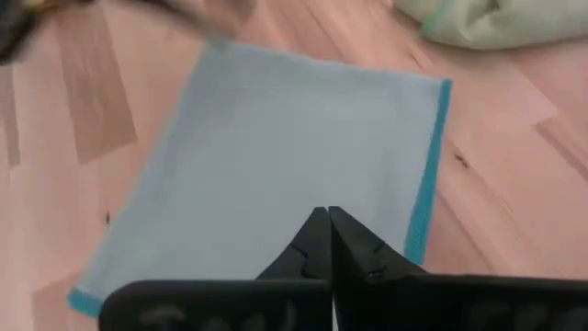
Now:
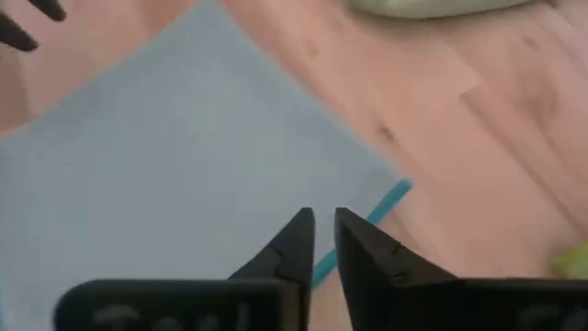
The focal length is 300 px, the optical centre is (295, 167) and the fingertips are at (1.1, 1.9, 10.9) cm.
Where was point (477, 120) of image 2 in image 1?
[552, 150]
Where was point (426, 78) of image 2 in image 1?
[500, 107]
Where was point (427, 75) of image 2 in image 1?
[500, 104]
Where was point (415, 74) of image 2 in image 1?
[488, 103]
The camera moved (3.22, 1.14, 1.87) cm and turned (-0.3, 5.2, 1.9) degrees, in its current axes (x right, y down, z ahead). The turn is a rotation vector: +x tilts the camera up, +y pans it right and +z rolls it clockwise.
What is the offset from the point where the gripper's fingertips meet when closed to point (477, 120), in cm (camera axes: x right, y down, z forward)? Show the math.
In image 1: (552, 150)
Lens distortion: small
With the camera's turn undone = (552, 150) rotated by (0.3, -5.2, -1.9) degrees = (508, 142)
Disparity in x = 508 - 477 = 31 px
Pixels from centre = 508 - 295 = 213 px
Depth = (focal length × move right - pixels from centre × move ahead) / disparity = (300 × 3.22 - 213 × 1.87) / 31 = (966 - 398.31) / 31 = 567.69 / 31 = 18.3 cm
Right of the camera = (x - centre x) × depth / focal length = (477 - 295) × 18.3 / 300 = 11.1 cm
Down from the camera = (y - centre y) × depth / focal length = (120 - 167) × 18.3 / 300 = -2.9 cm
From the fingertips = (right, down, depth) - fingertips = (11.1, -2.9, 18.3) - (1.1, 1.9, 10.9) = (10.0, -4.8, 7.4) cm
Between the fingers? no
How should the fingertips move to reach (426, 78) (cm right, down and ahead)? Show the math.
In image 1: (500, 107)
Lens distortion: small
With the camera's turn undone = (500, 107) rotated by (0.3, -5.2, -1.9) degrees = (461, 103)
Disparity in x = 461 - 426 = 35 px
Pixels from centre = 461 - 295 = 166 px
Depth = (focal length × move right - pixels from centre × move ahead) / disparity = (300 × 3.22 - 166 × 1.87) / 35 = (966 - 310.42) / 35 = 655.58 / 35 = 18.7 cm
Right of the camera = (x - centre x) × depth / focal length = (426 - 295) × 18.7 / 300 = 8.2 cm
Down from the camera = (y - centre y) × depth / focal length = (78 - 167) × 18.7 / 300 = -5.5 cm
From the fingertips = (right, down, depth) - fingertips = (8.2, -5.5, 18.7) - (1.1, 1.9, 10.9) = (7.1, -7.4, 7.8) cm
Between the fingers? no
